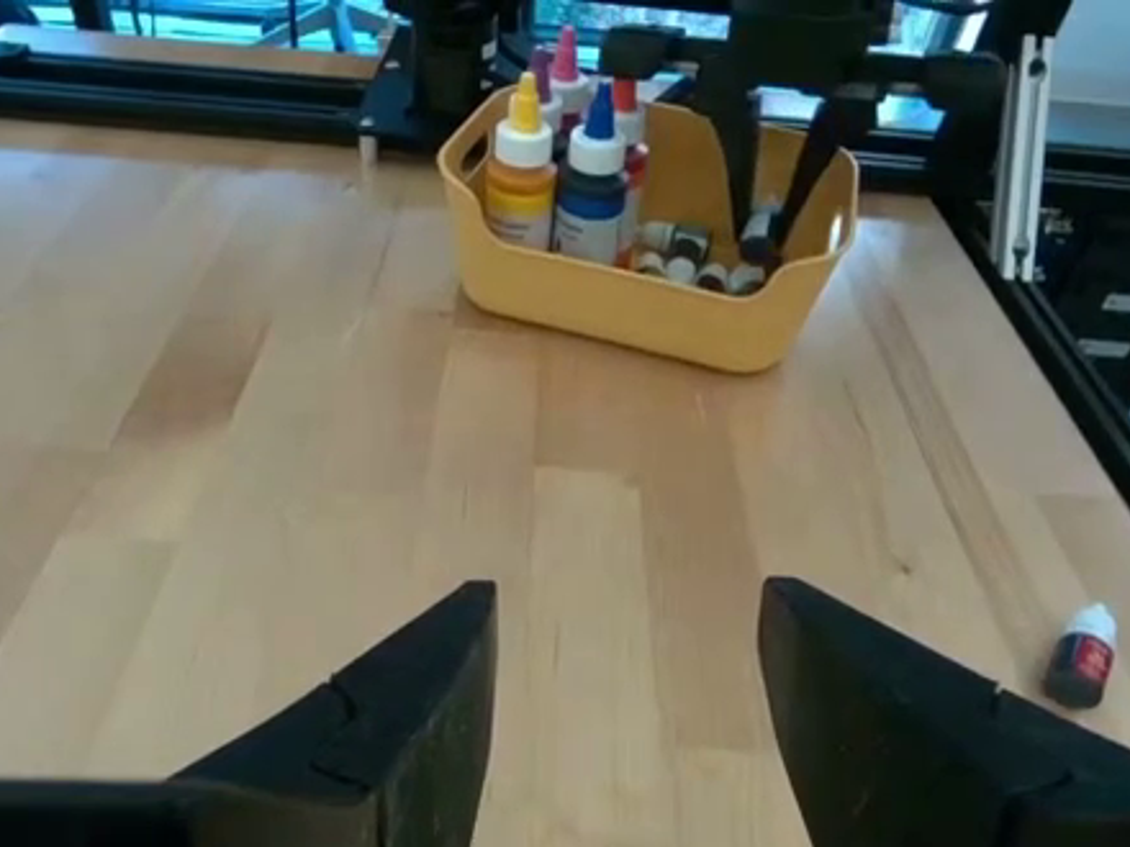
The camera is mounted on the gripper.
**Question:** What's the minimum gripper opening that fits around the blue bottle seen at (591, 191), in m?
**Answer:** About 0.030 meters, judging by the image.

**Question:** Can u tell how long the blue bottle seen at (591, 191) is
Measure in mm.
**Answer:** Around 82 millimeters, longest side.

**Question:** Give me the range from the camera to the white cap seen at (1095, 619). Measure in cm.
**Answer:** The depth is 32.8 centimeters.

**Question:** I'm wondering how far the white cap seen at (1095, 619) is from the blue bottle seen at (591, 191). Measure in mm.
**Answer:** 289 millimeters

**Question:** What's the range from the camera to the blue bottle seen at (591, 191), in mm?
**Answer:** Depth: 410 millimeters.

